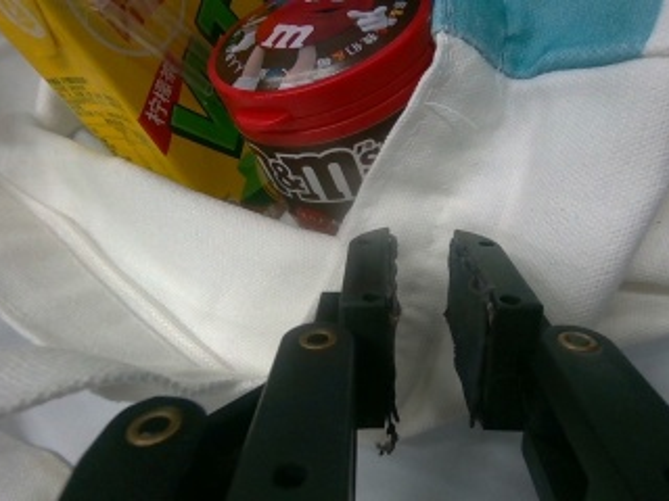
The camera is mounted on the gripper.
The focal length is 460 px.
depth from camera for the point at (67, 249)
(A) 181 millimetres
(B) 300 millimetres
A
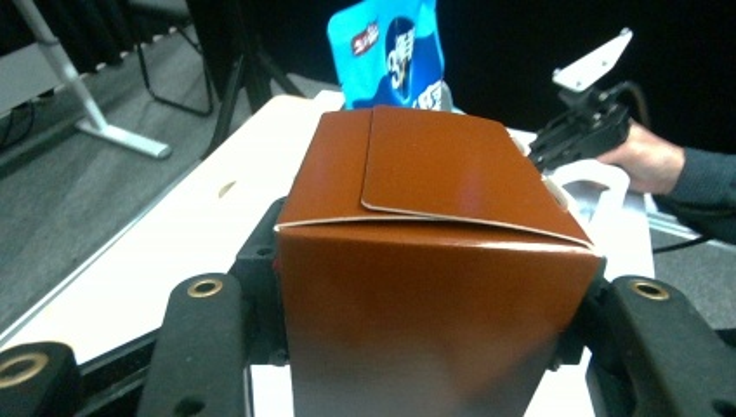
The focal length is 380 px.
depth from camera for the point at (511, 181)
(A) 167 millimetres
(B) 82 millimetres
B
